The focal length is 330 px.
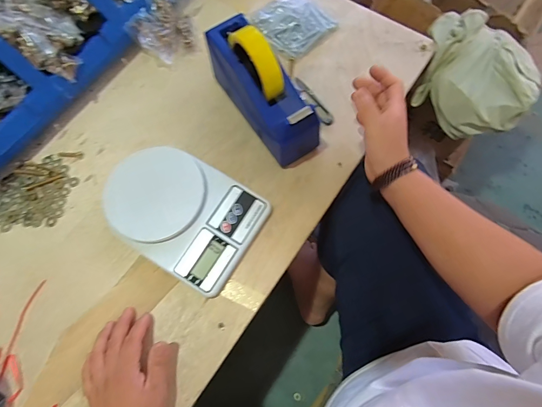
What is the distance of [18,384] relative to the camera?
1.377ft

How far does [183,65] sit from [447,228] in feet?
1.567

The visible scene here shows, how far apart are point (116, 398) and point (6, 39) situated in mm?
491

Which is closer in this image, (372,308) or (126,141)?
(372,308)

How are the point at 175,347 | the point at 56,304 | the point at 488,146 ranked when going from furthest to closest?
the point at 488,146 → the point at 56,304 → the point at 175,347

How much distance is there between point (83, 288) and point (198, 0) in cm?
51.6

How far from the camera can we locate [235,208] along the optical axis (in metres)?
0.462

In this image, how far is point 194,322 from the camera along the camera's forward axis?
42.8 centimetres

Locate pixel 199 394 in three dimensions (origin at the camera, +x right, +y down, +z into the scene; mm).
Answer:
(-88, 234, 407)

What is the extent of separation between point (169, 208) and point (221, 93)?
0.215m

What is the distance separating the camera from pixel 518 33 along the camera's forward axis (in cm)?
66.6

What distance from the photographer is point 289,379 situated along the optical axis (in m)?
0.770

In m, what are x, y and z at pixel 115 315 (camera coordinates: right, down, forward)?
(-0.207, 0.149, 0.444)

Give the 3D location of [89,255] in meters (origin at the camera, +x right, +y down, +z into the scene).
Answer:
(-0.252, 0.073, 0.468)

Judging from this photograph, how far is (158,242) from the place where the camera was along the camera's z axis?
43.9 centimetres

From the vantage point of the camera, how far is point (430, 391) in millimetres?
246

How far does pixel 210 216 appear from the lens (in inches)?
17.99

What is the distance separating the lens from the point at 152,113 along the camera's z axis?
1.804 feet

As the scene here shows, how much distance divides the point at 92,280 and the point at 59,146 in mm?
223

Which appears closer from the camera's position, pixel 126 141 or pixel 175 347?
pixel 175 347

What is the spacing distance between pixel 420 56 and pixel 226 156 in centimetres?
36.4

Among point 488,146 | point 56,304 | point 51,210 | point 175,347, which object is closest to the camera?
point 175,347

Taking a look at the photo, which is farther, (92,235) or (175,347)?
(92,235)
